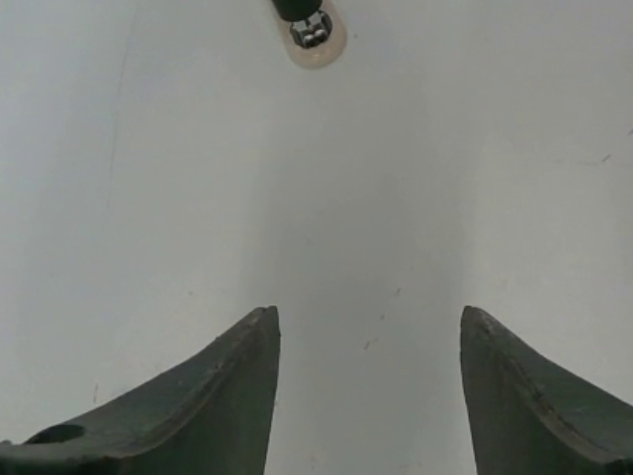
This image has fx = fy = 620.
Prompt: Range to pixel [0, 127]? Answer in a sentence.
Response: The depth of pixel [0, 127] is 16.8 in.

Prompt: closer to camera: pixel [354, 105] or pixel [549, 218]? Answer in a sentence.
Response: Comparing pixel [354, 105] with pixel [549, 218], the nearer to the camera is pixel [549, 218].

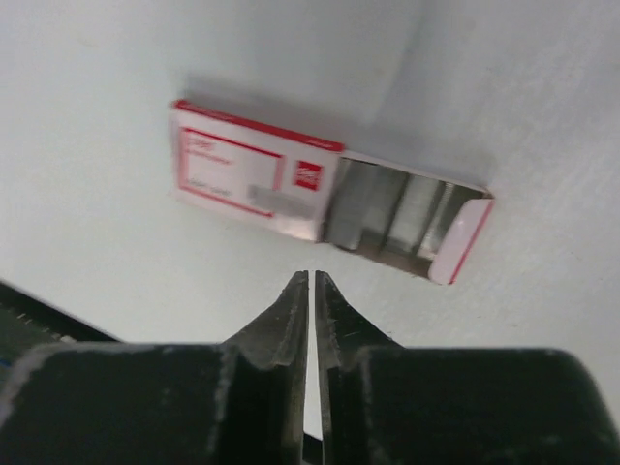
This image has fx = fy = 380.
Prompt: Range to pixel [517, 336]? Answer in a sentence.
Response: The depth of pixel [517, 336] is 6.1 in.

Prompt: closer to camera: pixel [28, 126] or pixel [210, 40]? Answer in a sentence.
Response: Comparing pixel [28, 126] with pixel [210, 40], the nearer to the camera is pixel [210, 40].

